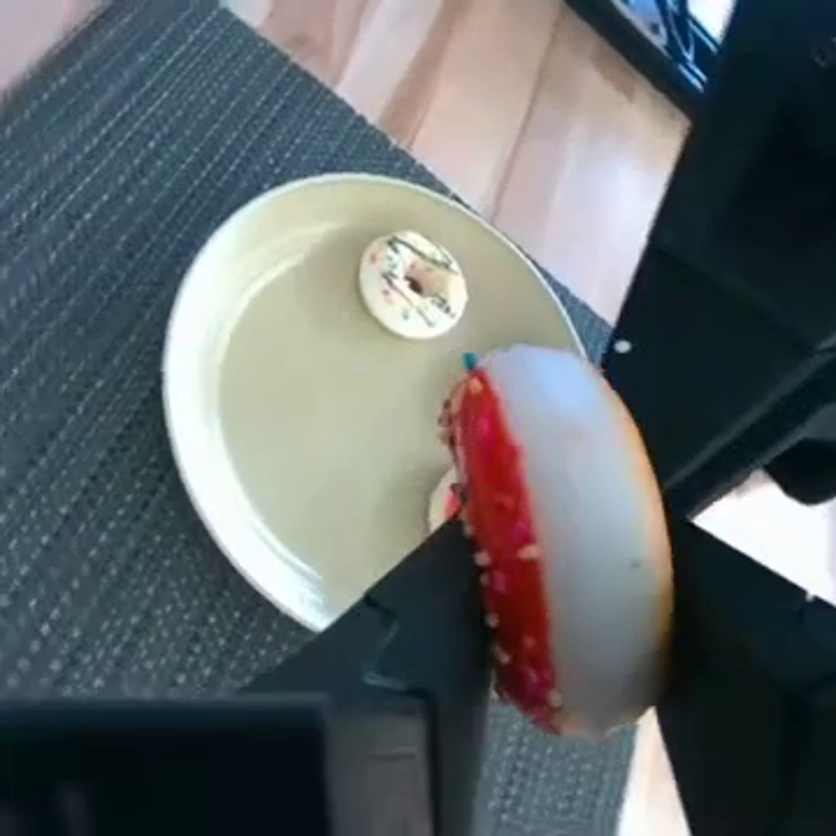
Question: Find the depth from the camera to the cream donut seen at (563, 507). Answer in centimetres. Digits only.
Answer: 8.3

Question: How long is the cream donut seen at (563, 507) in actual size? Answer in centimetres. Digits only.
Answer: 4.7

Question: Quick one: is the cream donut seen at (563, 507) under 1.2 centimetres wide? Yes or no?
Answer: no

